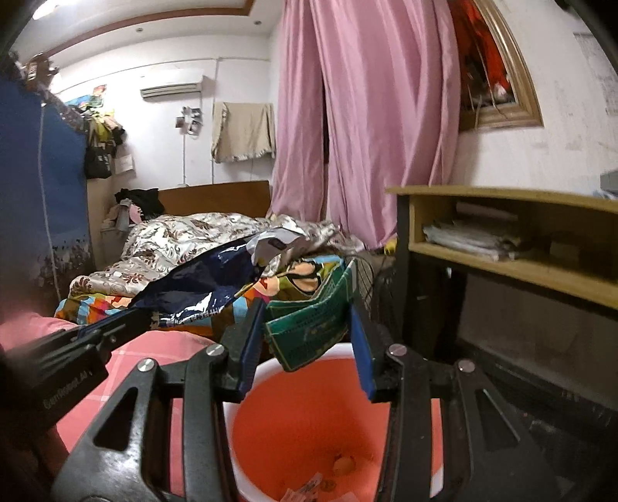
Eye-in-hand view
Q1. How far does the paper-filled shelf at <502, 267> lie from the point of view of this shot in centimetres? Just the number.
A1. 31.5

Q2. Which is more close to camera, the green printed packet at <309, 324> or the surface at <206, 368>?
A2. surface at <206, 368>

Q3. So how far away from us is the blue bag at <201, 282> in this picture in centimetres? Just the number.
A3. 16.2

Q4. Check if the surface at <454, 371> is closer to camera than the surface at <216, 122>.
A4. yes

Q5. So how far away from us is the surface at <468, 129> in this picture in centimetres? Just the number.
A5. 61.4

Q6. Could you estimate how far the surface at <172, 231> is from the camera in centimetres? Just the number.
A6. 130.0

